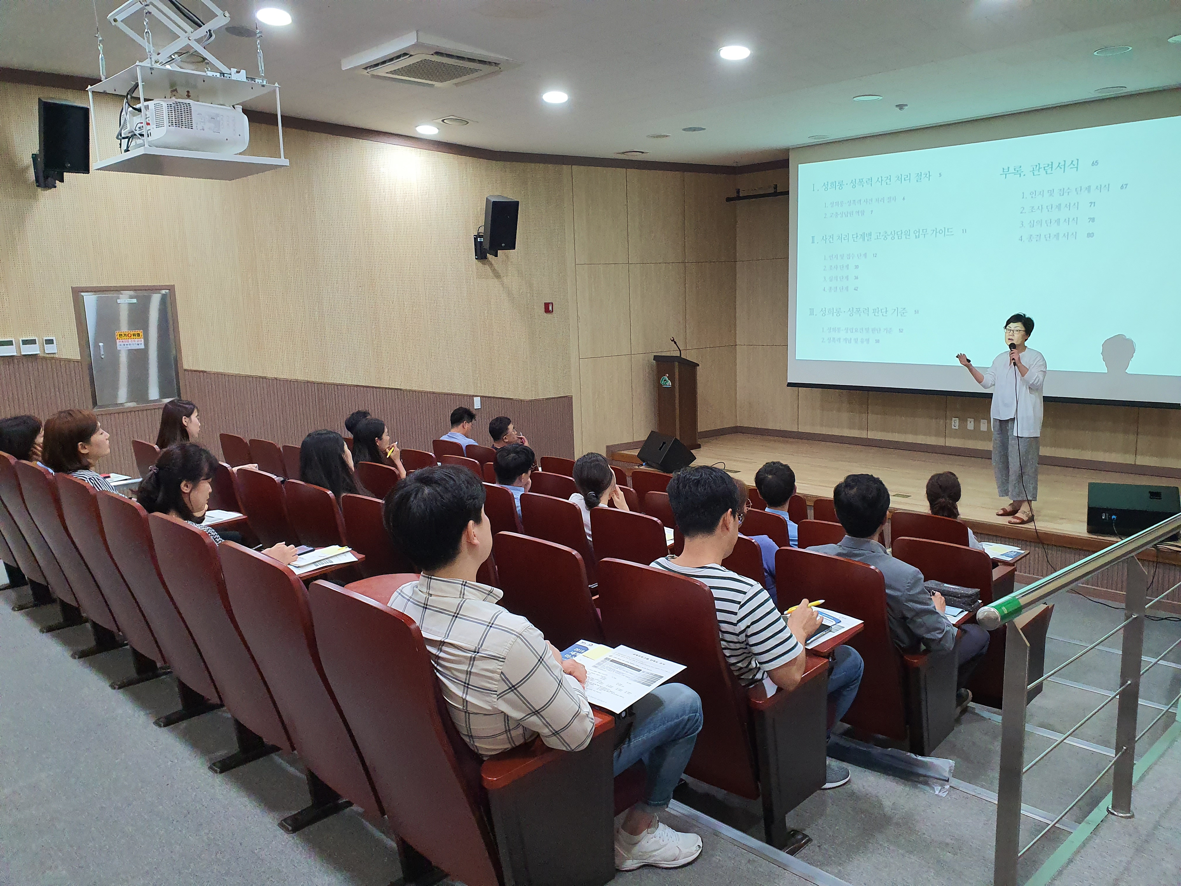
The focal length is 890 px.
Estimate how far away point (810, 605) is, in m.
2.88
